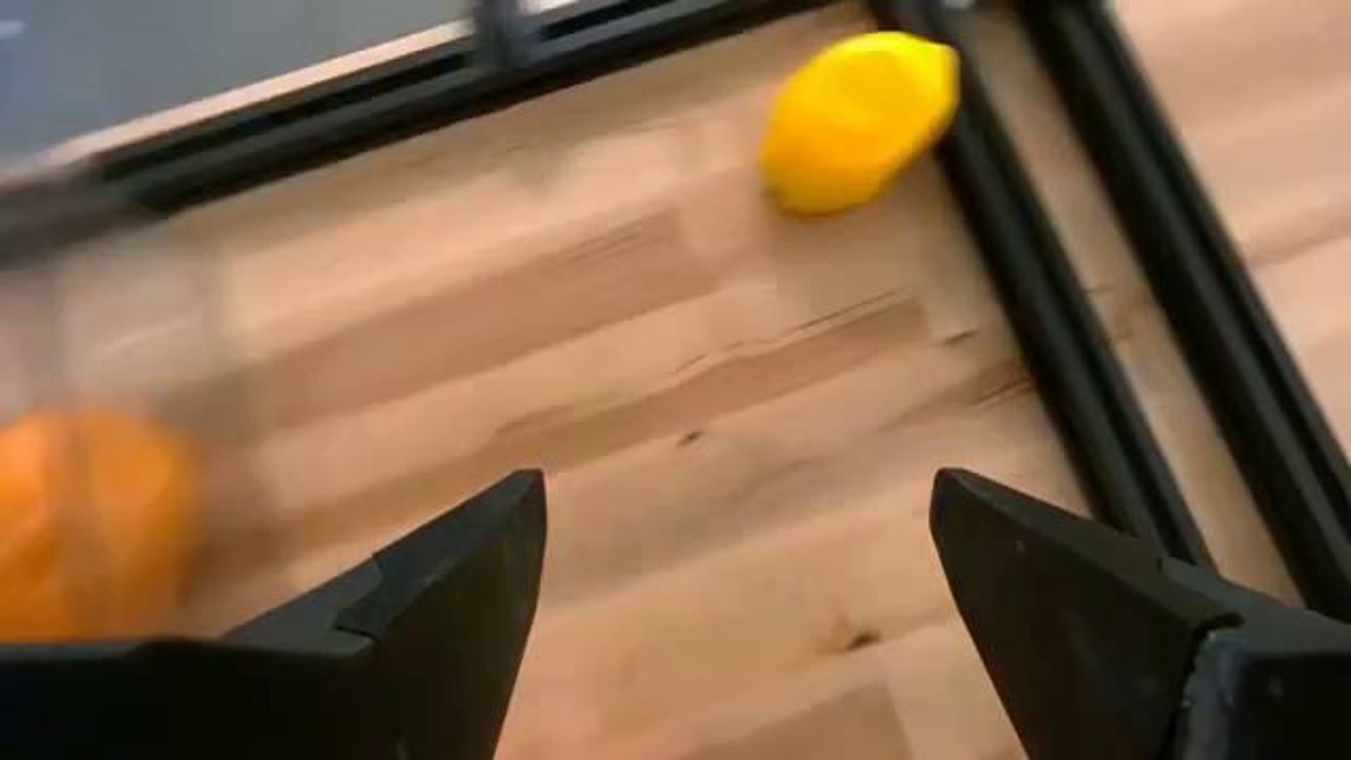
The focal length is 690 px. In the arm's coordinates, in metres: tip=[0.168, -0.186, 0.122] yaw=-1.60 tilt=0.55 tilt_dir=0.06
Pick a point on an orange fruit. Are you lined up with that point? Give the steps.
Orange fruit: at (96, 467)
Spot straight below the gripper: (742, 507)
Error right in the image: about -0.187 m
Error up in the image: about 0.011 m
Image right, in the arm's axes = (cos(yaw), sin(yaw)) = (cos(-1.60), sin(-1.60)) = (-0.029, -1.000)
Image up, in the arm's axes = (-sin(yaw), cos(yaw)) = (1.000, -0.029)
Move = error right * image right + error up * image up = -0.187 * (-0.029, -1.000) + 0.011 * (1.000, -0.029) = (0.016, 0.187) m
Goal = tip + move = (0.168, -0.186) + (0.016, 0.187) = (0.184, 0.001) m
Length of the move = sqrt(0.016^2 + 0.187^2) = 0.188 m
Lined up (within 0.02 m)? 0.188 >= 0.02, so no
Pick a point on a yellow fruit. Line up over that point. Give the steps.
Yellow fruit: at (866, 106)
Spot straight below the gripper: (742, 507)
Error right in the image: about 0.041 m
Error up in the image: about 0.128 m
Image right, in the arm's axes = (cos(yaw), sin(yaw)) = (cos(-1.60), sin(-1.60)) = (-0.029, -1.000)
Image up, in the arm's axes = (-sin(yaw), cos(yaw)) = (1.000, -0.029)
Move = error right * image right + error up * image up = 0.041 * (-0.029, -1.000) + 0.128 * (1.000, -0.029) = (0.127, -0.045) m
Goal = tip + move = (0.168, -0.186) + (0.127, -0.045) = (0.295, -0.231) m
Length of the move = sqrt(0.127^2 + (-0.045)^2) = 0.135 m
Lined up before the move (within 0.02 m)? 0.135 >= 0.02, so no
